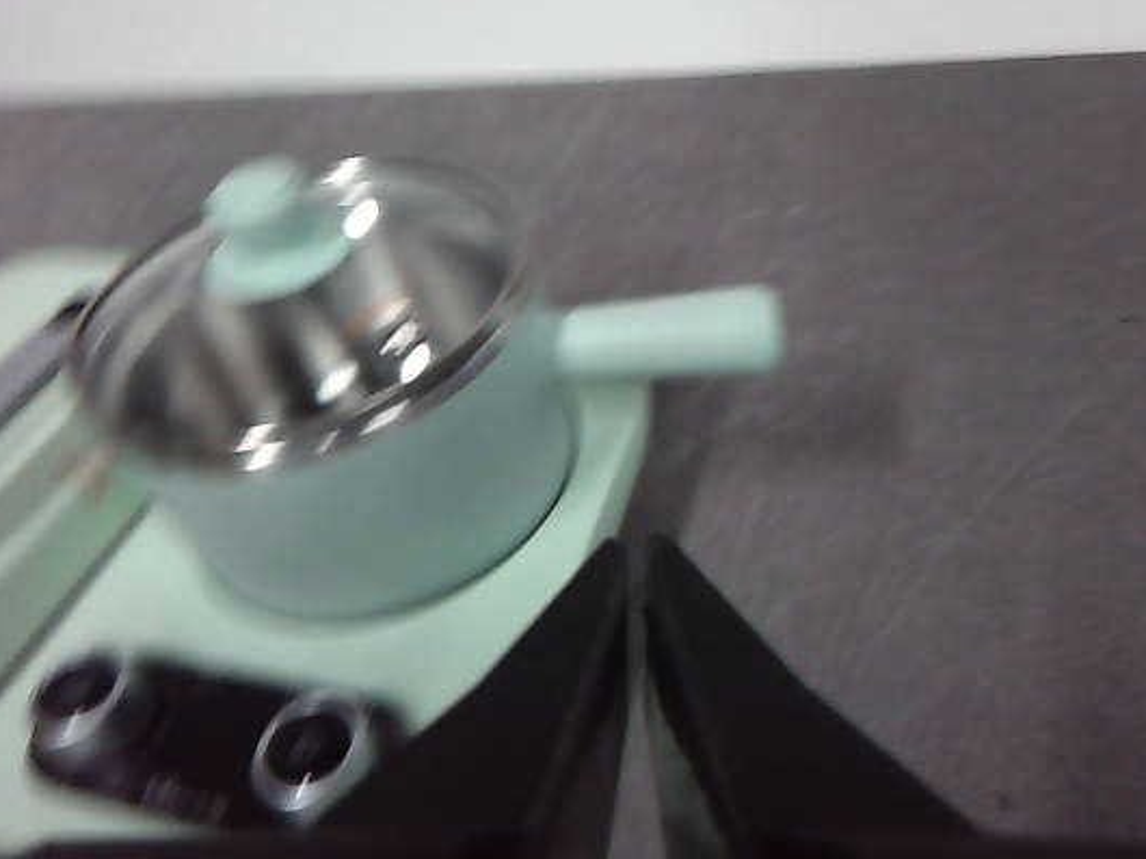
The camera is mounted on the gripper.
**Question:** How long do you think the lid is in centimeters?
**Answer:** about 15.0 cm

